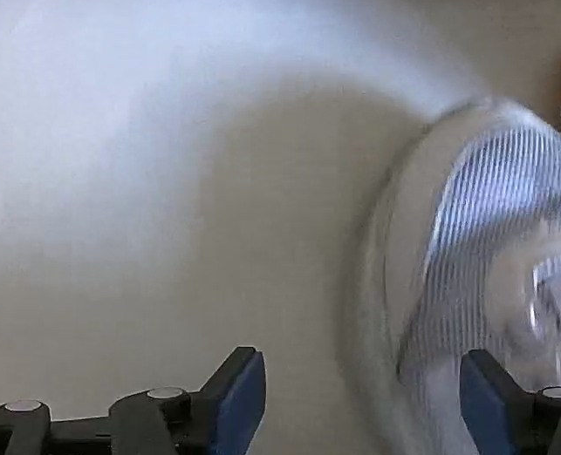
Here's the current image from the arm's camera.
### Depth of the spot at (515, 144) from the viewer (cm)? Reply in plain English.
The spot at (515, 144) sits about 18.2 cm away.

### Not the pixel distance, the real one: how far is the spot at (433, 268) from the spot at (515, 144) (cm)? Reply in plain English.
Approximately 4.6 cm.

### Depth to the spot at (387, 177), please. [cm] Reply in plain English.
About 22.2 cm.

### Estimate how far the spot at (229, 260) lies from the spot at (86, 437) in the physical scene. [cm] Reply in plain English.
11.9 cm or so.

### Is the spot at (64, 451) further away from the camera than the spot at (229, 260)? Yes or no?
No.

